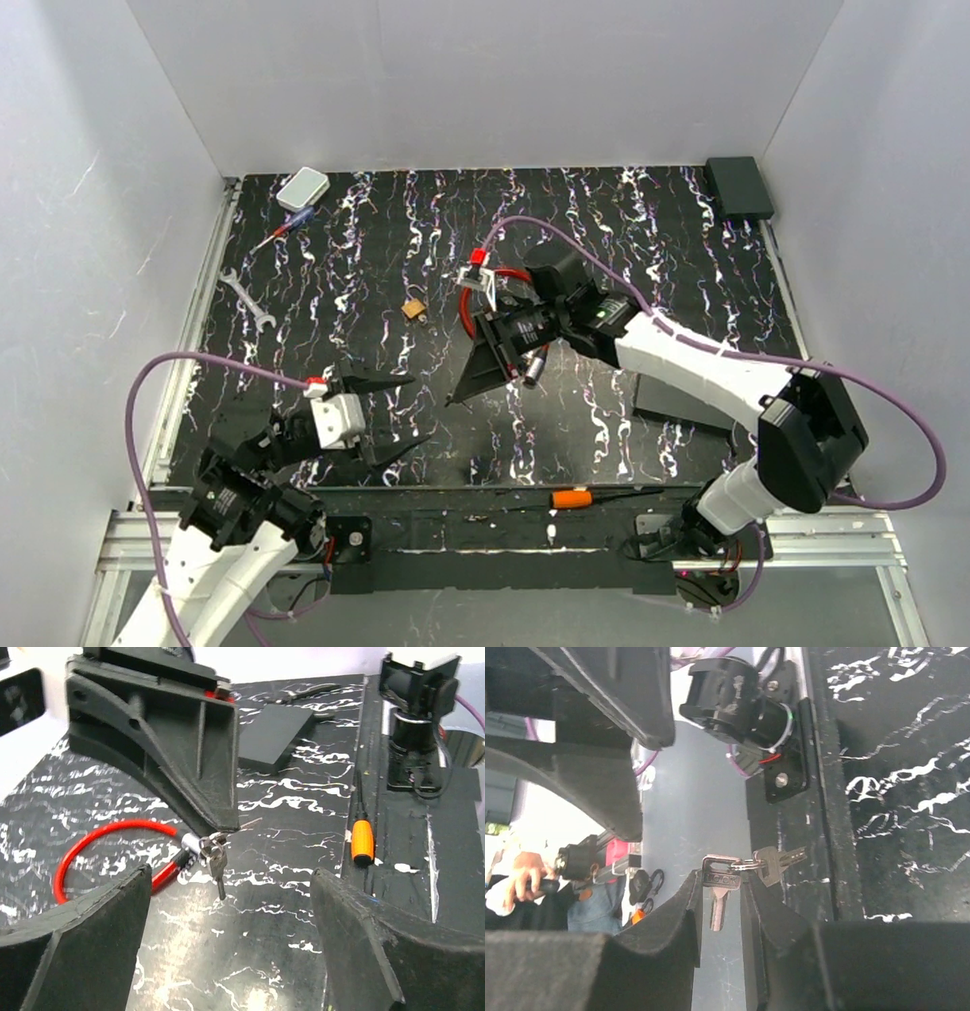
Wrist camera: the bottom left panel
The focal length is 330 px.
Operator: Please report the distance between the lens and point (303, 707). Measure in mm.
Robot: 659 mm
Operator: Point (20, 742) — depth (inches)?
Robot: 28.3 in
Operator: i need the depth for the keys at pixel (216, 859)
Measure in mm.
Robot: 209 mm
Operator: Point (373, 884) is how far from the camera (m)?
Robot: 0.396 m
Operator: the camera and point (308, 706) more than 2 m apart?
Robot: No
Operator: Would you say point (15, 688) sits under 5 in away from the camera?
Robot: No
